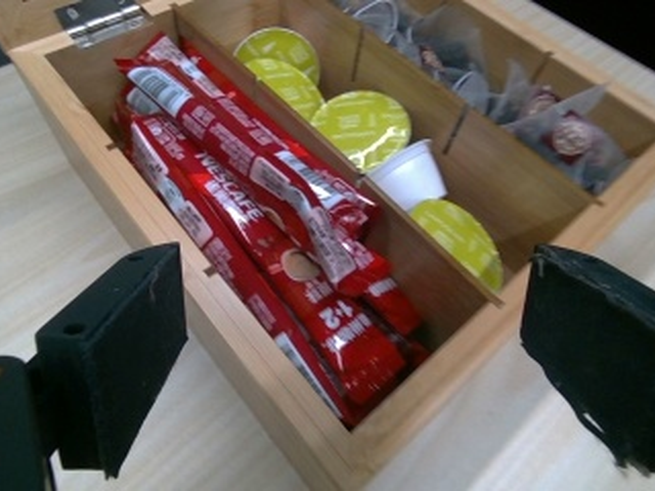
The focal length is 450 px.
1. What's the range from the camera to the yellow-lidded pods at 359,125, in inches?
9.2in.
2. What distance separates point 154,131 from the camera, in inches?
7.3in.
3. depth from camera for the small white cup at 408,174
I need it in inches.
8.2in.
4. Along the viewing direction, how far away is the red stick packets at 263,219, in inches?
6.7in.
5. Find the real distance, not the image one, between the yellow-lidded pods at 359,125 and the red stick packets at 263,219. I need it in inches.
3.6in.
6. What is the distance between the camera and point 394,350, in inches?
6.5in.
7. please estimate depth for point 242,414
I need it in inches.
7.7in.
